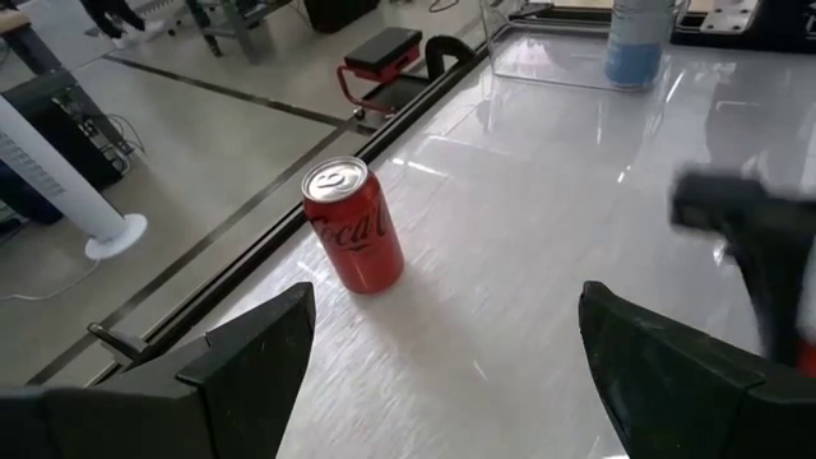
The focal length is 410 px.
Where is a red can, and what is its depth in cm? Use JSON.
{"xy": [344, 199], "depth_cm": 31.6}
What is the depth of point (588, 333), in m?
0.098
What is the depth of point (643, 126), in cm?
49.5
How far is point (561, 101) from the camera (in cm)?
56.5
